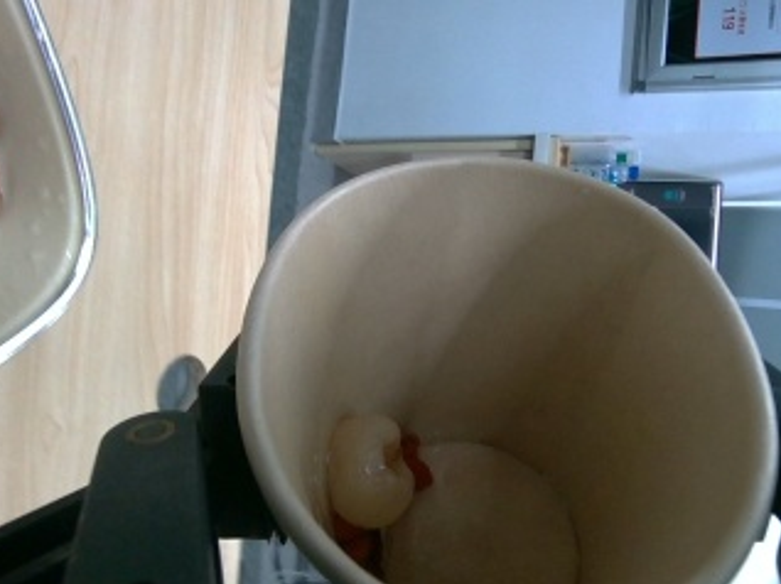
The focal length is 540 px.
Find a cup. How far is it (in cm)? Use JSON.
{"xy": [519, 305], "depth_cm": 12.5}
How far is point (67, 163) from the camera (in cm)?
15.9
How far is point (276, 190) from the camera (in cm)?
147.4
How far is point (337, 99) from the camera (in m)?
1.606
